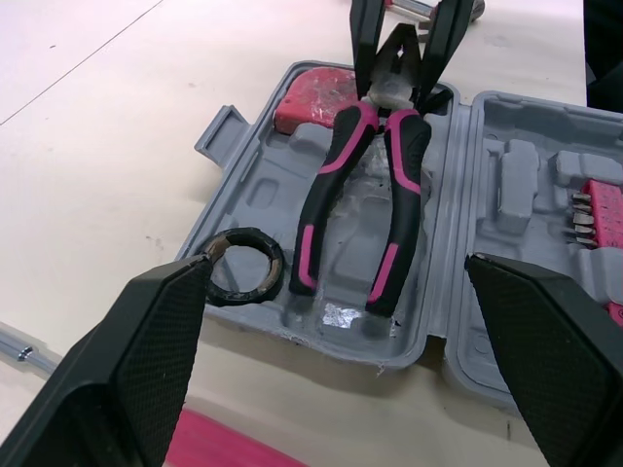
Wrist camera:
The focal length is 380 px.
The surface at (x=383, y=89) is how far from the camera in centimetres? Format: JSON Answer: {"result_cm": 19.8}
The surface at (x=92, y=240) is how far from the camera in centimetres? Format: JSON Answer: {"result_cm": 22.9}
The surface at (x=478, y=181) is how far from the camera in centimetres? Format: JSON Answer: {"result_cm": 21.3}
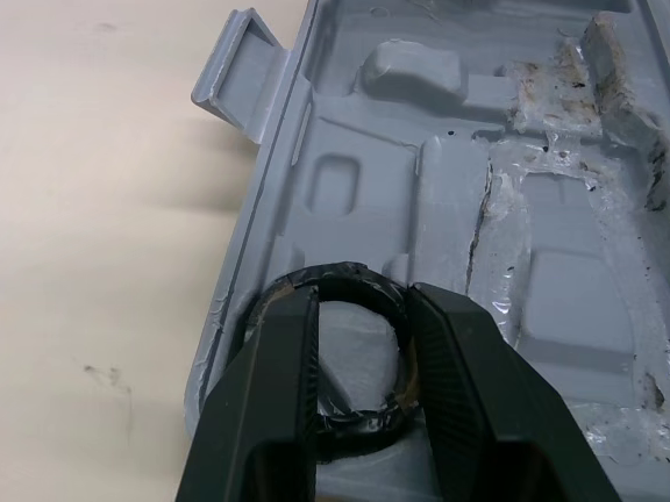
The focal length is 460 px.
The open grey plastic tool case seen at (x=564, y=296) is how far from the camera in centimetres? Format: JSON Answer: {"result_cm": 11.6}
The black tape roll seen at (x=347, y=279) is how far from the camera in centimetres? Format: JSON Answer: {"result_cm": 10.3}
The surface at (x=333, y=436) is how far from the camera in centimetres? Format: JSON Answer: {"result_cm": 8.5}
